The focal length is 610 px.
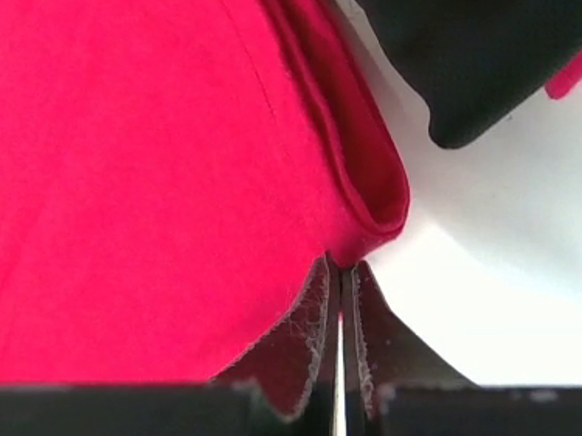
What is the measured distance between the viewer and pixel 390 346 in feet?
0.30

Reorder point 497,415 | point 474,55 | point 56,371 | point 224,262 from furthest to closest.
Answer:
point 56,371
point 224,262
point 474,55
point 497,415

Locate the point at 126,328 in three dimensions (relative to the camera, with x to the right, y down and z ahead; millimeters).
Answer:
(-66, 45, 257)

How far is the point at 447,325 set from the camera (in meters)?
0.18

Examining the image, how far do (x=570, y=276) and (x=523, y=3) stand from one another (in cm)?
8.0

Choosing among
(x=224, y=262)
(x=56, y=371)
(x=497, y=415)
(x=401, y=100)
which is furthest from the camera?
(x=56, y=371)

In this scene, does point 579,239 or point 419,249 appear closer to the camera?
point 579,239

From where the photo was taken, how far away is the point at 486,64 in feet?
0.35

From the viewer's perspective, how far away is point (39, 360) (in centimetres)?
29.6

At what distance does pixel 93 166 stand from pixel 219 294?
0.247 ft

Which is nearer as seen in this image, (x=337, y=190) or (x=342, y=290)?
(x=342, y=290)

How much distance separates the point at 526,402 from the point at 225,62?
0.18 m

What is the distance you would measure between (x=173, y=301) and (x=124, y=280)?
0.087ft

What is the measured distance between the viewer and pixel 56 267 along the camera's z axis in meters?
0.28

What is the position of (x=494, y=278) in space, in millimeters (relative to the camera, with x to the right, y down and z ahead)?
(56, 17, 164)

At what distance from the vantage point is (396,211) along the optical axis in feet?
0.54

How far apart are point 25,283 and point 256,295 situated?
13.6cm

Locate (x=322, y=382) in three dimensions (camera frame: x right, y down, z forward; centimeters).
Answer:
(0.4, 2.1, 7.9)

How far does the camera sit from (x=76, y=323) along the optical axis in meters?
0.28

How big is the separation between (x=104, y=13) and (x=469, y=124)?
0.16 m

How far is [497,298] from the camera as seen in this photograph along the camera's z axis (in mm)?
165

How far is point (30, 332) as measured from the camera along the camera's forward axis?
0.972ft

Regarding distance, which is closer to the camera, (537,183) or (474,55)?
(474,55)
